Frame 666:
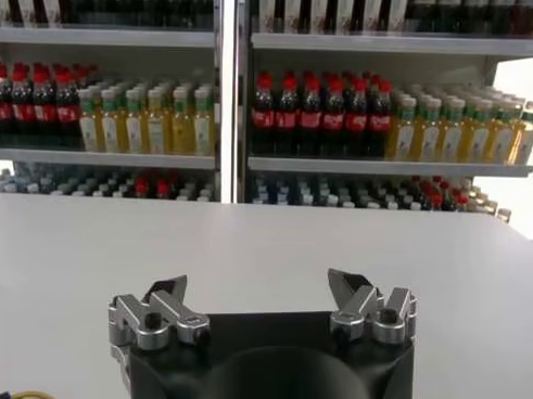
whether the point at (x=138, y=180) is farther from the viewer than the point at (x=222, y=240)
yes

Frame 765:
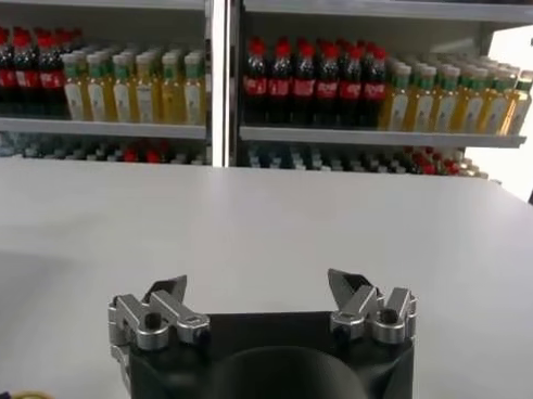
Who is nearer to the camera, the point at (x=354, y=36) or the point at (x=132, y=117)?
the point at (x=132, y=117)

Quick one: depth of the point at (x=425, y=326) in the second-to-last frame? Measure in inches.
around 14.3in

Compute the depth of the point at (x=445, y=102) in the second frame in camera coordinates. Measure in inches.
around 43.1in

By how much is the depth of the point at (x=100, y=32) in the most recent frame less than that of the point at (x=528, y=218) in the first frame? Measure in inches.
16.4in

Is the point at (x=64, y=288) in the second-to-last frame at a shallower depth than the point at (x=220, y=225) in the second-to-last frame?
yes

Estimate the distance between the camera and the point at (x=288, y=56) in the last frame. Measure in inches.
around 41.9in

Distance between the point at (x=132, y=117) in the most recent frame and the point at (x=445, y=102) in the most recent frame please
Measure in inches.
around 37.3in

